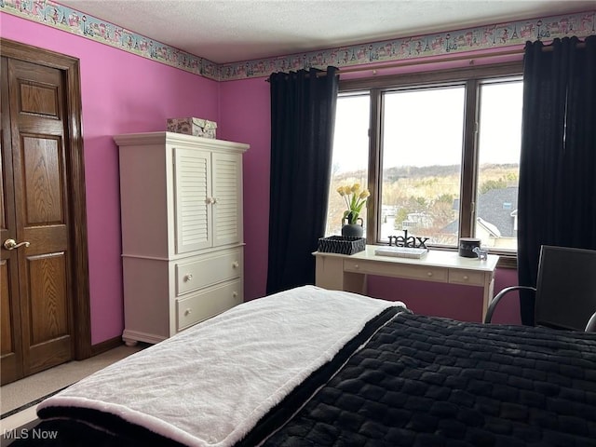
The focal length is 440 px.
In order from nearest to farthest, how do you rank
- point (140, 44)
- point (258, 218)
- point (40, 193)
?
point (40, 193)
point (140, 44)
point (258, 218)

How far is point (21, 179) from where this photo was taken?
275 centimetres

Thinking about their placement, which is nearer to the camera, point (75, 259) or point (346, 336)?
point (346, 336)

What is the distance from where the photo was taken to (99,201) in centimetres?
324

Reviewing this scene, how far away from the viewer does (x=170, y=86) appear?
149 inches

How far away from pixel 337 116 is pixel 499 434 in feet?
10.6

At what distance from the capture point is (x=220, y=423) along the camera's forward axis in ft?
3.30

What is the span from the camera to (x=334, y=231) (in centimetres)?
397

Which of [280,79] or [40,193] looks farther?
[280,79]

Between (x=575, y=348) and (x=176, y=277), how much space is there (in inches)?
101

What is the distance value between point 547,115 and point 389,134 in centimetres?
118

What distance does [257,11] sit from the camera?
116 inches

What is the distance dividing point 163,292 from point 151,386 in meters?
2.16

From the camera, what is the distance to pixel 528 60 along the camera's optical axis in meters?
2.98

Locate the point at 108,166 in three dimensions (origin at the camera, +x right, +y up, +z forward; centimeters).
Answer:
(-143, 43, 329)

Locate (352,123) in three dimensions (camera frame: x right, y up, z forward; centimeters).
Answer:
(48, 88, 385)

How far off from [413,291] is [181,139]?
2192mm

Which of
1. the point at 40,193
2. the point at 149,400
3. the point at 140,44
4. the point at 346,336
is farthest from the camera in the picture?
the point at 140,44

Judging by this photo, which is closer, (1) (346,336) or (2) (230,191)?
(1) (346,336)

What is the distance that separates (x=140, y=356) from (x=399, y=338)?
2.97 ft

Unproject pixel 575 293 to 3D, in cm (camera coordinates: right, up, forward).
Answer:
(156, -40, 246)

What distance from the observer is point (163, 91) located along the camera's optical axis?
147 inches

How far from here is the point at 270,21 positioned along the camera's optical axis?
10.3ft
